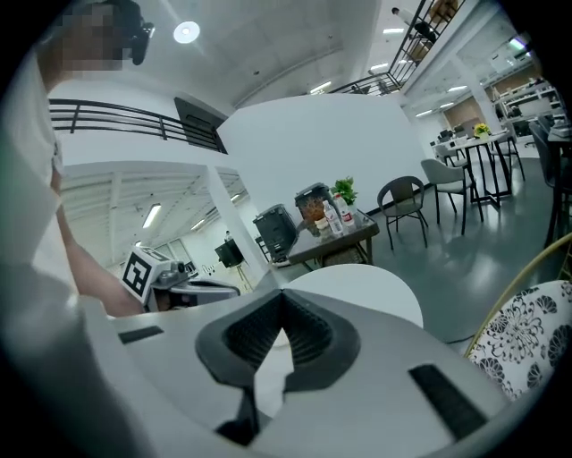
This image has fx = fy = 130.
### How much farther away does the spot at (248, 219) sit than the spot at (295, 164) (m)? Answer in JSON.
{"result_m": 2.7}

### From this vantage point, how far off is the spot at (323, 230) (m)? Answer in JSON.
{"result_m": 1.1}

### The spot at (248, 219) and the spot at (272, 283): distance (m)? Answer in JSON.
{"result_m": 3.8}

